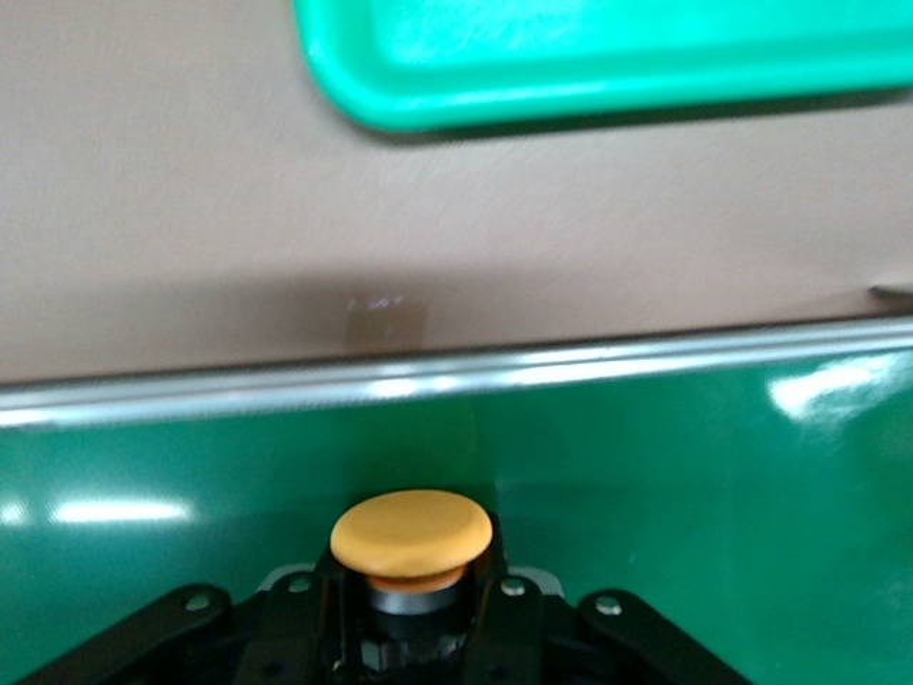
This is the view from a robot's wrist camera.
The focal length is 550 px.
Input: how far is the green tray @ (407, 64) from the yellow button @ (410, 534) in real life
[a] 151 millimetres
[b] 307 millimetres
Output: [a]
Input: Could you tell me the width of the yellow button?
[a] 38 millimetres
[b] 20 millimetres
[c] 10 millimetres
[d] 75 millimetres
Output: [a]
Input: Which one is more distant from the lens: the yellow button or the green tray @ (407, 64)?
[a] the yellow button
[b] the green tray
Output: [b]
